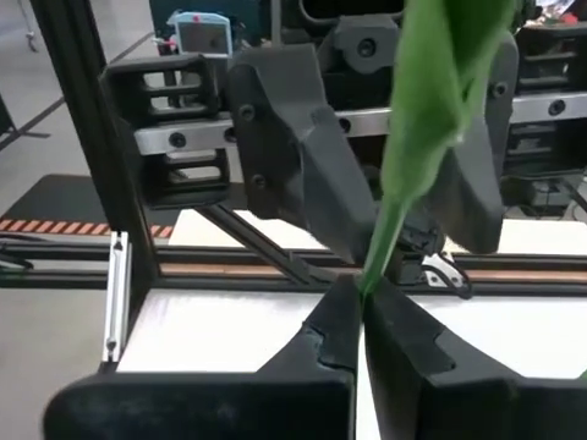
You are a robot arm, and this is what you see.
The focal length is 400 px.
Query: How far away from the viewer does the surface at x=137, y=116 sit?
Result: 15.1 centimetres from the camera.
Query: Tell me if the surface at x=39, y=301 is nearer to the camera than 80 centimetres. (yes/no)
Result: no
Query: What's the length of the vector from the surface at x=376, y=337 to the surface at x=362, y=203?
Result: They're about 3.8 centimetres apart.
